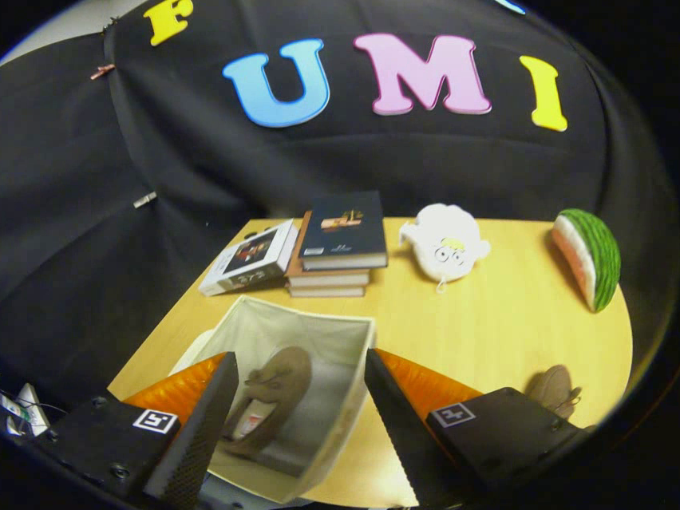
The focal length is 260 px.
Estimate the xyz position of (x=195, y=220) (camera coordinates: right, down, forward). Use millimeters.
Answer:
(-590, -165, 958)

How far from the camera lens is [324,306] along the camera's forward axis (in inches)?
20.76

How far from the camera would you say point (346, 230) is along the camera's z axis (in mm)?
533

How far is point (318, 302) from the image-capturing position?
0.537 meters

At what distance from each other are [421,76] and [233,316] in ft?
2.537

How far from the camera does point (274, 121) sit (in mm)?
675

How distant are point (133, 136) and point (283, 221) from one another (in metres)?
0.753

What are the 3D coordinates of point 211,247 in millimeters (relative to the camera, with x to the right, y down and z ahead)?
(-545, -35, 1019)

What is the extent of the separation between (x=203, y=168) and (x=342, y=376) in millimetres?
874

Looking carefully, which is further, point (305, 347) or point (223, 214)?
point (223, 214)

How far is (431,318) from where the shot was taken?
0.459 meters

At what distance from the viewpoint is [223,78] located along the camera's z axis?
1.858ft

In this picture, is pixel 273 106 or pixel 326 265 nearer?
pixel 326 265

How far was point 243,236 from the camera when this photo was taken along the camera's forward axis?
2.788 feet

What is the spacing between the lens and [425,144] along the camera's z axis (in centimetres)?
67.1

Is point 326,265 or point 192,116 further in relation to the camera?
point 192,116

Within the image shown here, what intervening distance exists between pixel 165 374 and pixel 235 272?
0.997 ft
